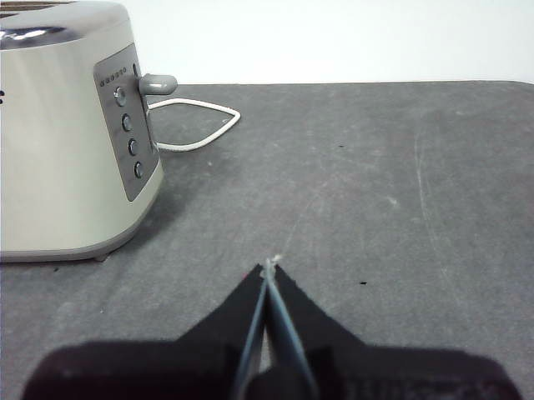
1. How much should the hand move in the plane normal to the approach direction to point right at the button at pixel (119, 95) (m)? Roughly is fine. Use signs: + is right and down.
[-0.12, -0.04]
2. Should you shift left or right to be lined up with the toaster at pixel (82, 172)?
left
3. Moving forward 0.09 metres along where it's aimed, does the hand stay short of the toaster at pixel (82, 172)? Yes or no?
Yes.
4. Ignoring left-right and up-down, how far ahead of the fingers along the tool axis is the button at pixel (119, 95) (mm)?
178
